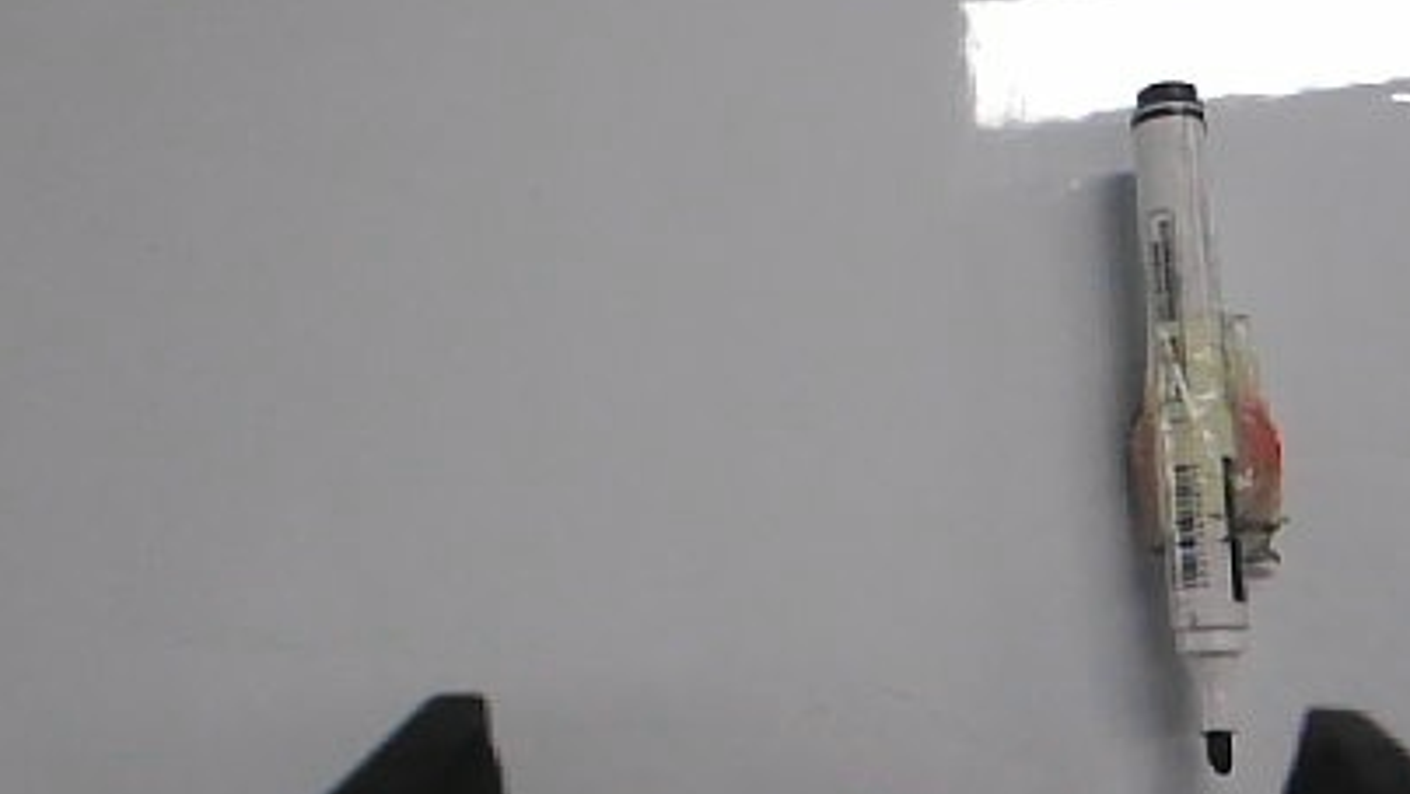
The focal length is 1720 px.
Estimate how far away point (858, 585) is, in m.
0.349
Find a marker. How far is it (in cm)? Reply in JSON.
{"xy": [1208, 445], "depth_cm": 33.4}
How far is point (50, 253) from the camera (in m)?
0.371
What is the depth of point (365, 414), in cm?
36.1
